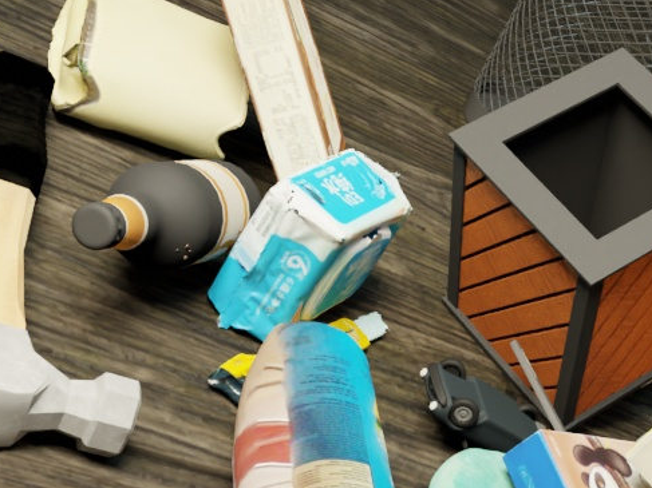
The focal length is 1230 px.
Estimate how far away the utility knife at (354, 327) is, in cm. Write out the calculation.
Edge pixels: (213, 389), (383, 318)
Real size parallel to the image plane ≈ 11.1 cm
Apparent size = √((383 - 213)² + (389 - 318)²) = 184 px
Depth = focal length × real size / apparent size = 1230 × 11.1 / 184 = 74.2 cm
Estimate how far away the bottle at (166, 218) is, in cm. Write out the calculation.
Edge pixels: (75, 212), (252, 212)
Real size parallel to the image plane ≈ 9.7 cm
Apparent size = 252 - 75 = 177 px
Depth = focal length × real size / apparent size = 1230 × 9.7 / 177 = 67.4 cm
